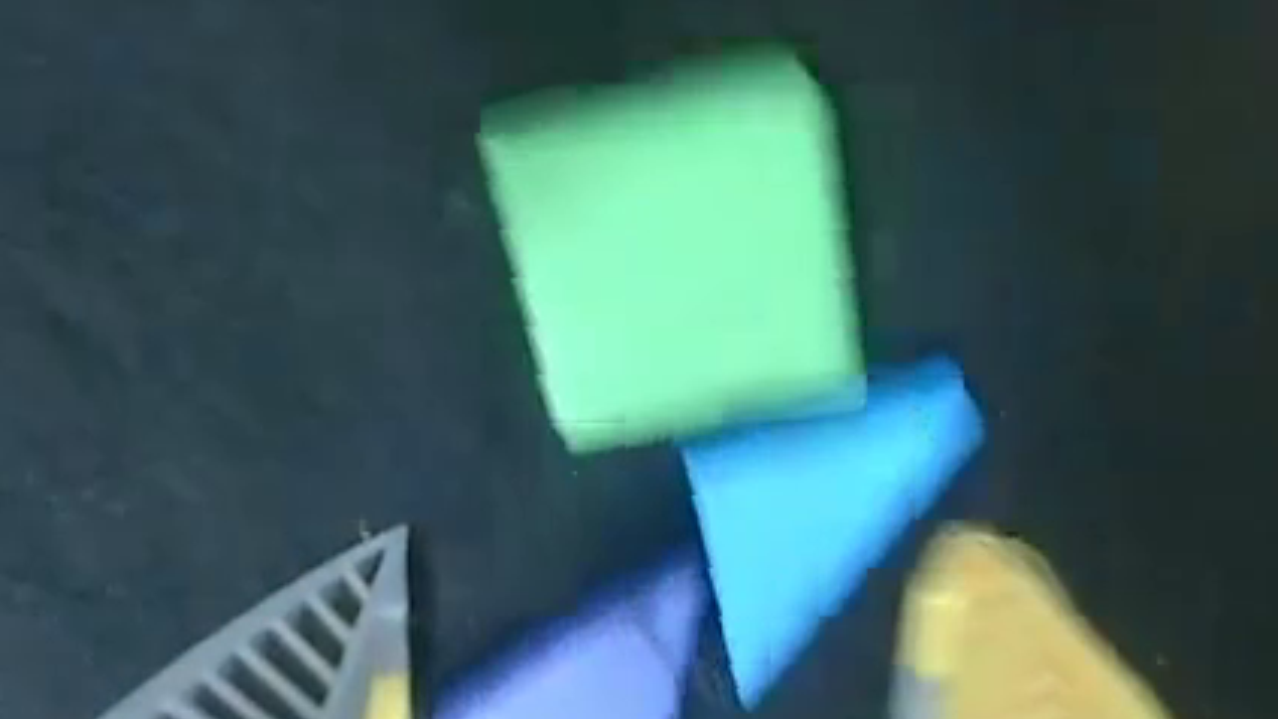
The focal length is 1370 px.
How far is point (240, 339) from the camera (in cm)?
15.8
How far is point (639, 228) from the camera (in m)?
0.144
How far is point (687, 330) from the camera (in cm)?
14.9
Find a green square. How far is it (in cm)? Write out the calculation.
Position in the image: (672, 206)
Edges: (646, 82), (714, 423)
Span in the image = √((714 − 646)² + (423 − 82)²) = 348 px
Actual span ≈ 3.8 cm
Distance from the camera = focal length × actual span ÷ span in the image = 1370 × 3.8 ÷ 348 = 15.0 cm
